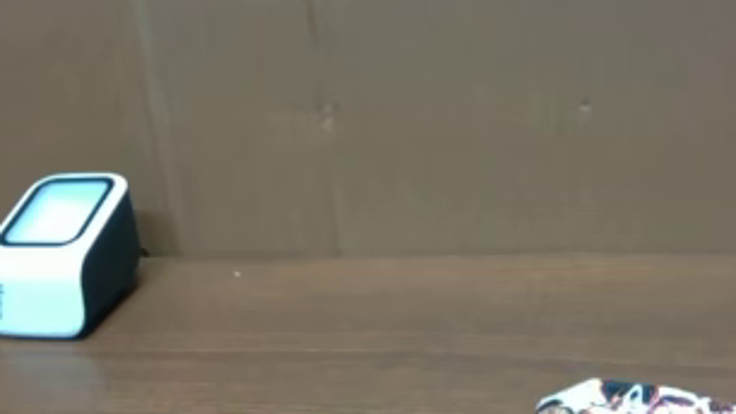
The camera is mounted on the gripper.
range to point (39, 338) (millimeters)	561
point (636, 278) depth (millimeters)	572
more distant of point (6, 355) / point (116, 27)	point (116, 27)
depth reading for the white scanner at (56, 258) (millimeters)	543
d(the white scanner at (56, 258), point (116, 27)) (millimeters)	197
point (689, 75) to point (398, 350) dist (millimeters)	278
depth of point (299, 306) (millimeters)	576
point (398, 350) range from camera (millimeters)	502
